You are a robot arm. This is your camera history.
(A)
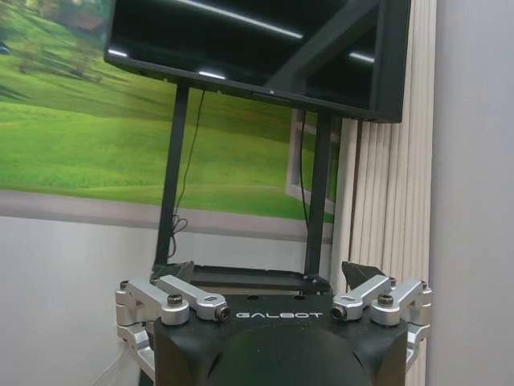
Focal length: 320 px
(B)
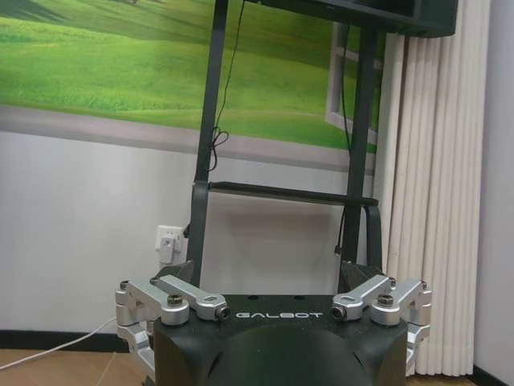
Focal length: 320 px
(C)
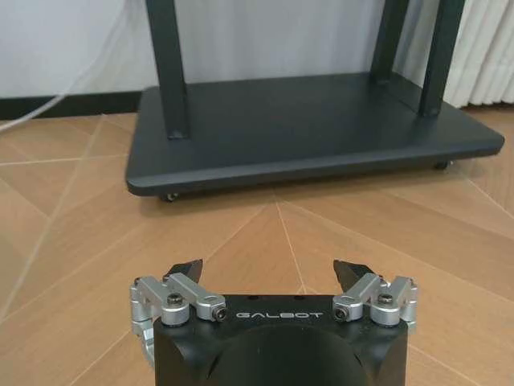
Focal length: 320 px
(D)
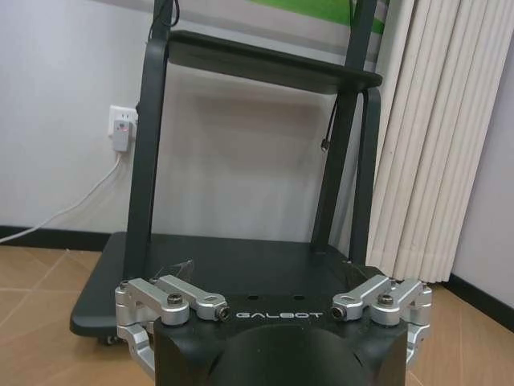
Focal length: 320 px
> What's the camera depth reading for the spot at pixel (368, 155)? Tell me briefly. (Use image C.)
Approximately 19.5 in.
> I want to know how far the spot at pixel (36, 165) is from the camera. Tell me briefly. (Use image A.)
Estimated at 40.6 in.
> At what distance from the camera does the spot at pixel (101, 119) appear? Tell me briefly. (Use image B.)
Its depth is about 41.1 in.
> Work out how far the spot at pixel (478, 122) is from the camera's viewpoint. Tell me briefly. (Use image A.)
It's about 42.1 in away.
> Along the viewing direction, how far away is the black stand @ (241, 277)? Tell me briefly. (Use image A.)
Close to 37.7 in.
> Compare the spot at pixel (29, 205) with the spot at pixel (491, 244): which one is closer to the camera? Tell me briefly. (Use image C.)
The spot at pixel (491, 244) is closest.
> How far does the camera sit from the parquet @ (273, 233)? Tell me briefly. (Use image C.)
18.4 in from the camera.
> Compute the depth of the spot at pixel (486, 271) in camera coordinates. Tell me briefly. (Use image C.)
Roughly 16.2 in.
